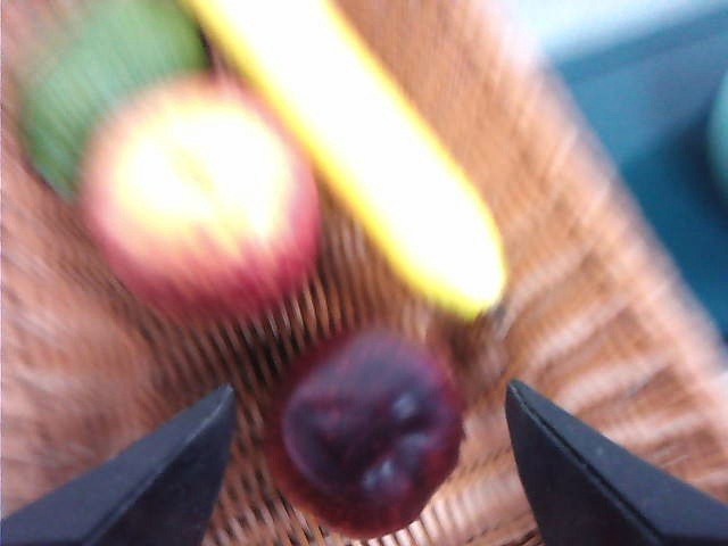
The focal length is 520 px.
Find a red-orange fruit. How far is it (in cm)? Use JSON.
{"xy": [198, 199], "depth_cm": 15.0}
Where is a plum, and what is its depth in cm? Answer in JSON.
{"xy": [371, 444], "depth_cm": 13.6}
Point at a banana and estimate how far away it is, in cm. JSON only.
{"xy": [375, 158], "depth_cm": 18.7}
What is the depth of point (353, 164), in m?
0.188
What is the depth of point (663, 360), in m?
0.156
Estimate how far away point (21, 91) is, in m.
0.195
